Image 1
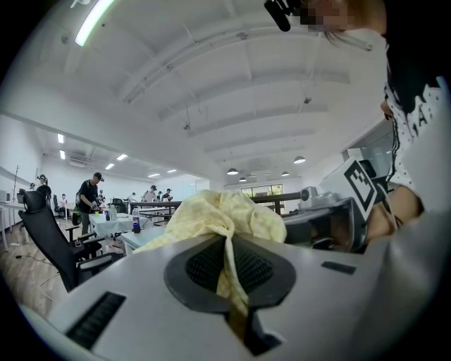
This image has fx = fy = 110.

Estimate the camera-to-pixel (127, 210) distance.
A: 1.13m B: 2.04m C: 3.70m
C
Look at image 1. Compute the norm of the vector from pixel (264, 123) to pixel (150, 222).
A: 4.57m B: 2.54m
A
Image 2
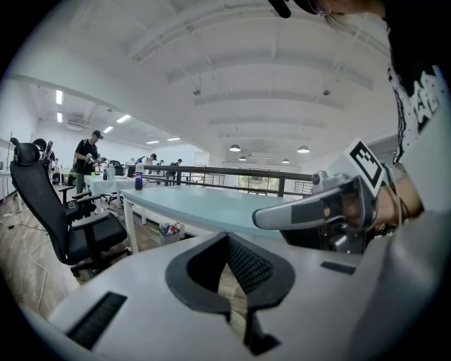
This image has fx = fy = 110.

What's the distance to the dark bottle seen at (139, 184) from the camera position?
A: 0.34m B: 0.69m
B
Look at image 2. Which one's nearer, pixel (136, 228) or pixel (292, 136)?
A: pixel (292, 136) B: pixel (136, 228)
B
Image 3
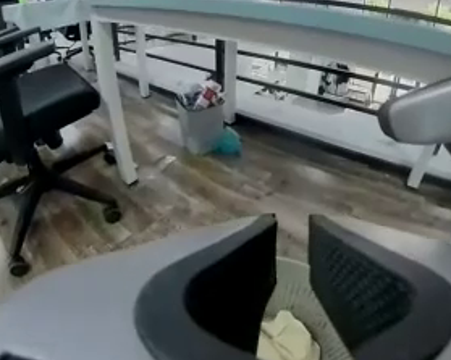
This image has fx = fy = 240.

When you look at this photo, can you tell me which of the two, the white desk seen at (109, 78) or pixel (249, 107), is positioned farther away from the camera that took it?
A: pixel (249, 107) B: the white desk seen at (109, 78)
A
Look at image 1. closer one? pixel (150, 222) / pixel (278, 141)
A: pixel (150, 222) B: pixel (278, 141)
A
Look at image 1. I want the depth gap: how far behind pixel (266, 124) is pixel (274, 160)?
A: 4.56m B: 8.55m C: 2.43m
C
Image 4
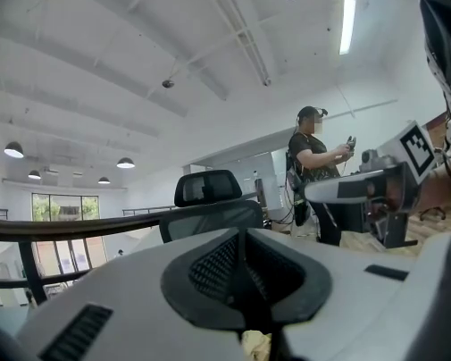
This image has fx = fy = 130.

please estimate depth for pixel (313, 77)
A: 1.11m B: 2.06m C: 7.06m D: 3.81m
B
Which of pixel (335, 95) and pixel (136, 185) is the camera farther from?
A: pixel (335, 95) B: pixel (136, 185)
B
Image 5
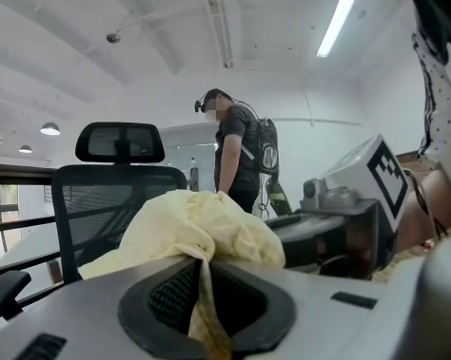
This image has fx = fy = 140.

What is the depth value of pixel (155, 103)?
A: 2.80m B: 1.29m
A
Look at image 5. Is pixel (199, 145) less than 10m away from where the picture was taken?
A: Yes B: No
A
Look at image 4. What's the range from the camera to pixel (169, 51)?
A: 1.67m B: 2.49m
A
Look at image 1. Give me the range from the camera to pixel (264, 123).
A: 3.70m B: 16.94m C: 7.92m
A
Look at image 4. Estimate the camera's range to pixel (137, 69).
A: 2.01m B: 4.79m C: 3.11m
A
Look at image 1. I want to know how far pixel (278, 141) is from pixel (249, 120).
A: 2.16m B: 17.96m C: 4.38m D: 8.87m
A
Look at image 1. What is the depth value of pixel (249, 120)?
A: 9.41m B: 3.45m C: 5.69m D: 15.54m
B
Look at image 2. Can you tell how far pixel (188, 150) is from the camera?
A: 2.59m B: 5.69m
B
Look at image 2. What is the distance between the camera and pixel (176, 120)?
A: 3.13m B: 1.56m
A
